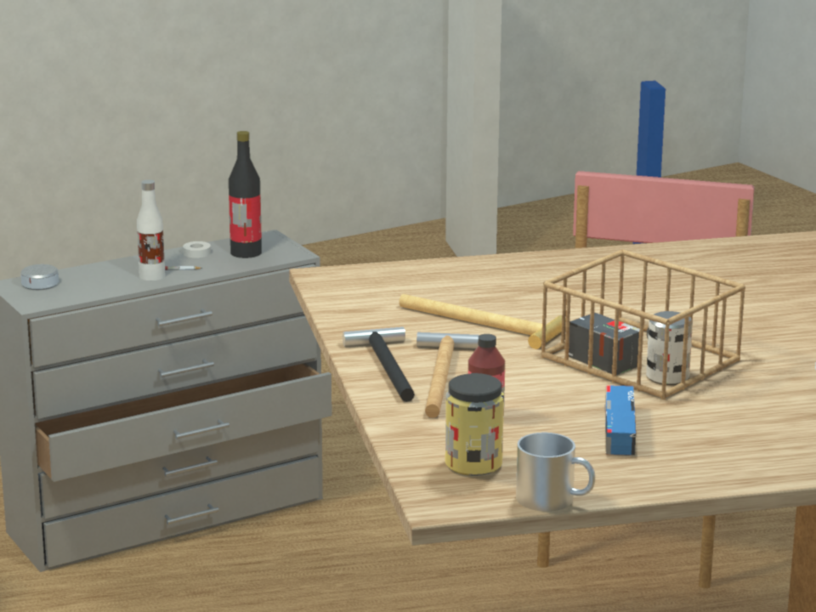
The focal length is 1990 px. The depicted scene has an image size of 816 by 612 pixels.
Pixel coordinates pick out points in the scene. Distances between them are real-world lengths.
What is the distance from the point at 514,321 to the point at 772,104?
160.13 inches

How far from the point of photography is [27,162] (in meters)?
6.147

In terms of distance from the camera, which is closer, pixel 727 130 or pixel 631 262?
pixel 631 262

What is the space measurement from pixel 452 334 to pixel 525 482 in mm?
622

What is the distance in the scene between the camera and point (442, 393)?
3.316m

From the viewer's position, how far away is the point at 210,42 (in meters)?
6.337

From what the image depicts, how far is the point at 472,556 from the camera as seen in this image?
4.731 meters

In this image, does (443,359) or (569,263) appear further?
(569,263)

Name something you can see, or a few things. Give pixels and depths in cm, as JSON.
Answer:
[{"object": "jar", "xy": [474, 424], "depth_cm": 303.5}, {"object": "can", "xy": [673, 349], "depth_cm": 337.2}]

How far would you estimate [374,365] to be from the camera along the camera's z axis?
347.5cm

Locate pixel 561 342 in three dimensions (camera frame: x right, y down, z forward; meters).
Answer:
(0.273, 0.066, 3.541)

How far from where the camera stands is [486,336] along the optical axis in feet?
10.624

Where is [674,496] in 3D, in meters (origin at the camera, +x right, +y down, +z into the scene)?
(0.403, 0.289, 3.011)

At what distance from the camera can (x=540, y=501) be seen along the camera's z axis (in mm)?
2960

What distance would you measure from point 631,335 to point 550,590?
1298 mm

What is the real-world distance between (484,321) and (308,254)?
4.006ft

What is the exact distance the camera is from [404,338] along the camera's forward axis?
3.562 metres

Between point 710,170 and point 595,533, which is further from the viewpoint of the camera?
point 710,170
